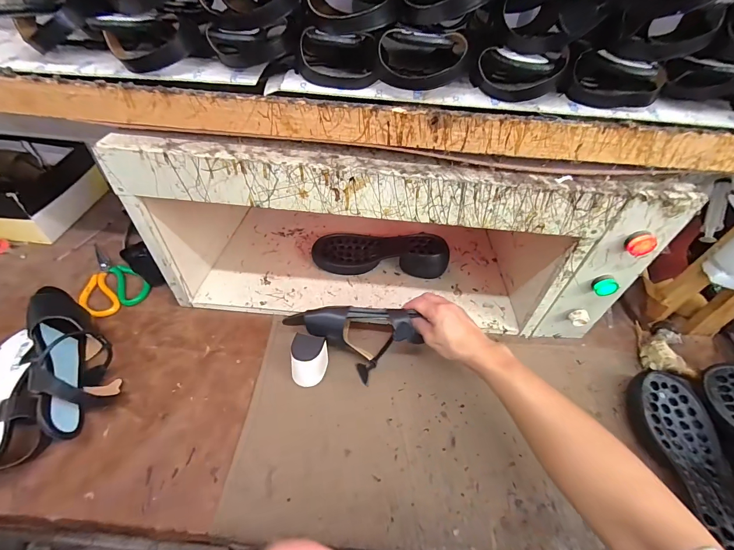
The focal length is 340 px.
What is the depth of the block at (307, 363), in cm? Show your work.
Edges: (308, 334), (308, 387)
Actual span ≈ 7.6 cm
Span in the image = 387 - 334 = 53 px
Depth = focal length · actual span / span in the image = 340 · 7.6 / 53 = 48.8 cm
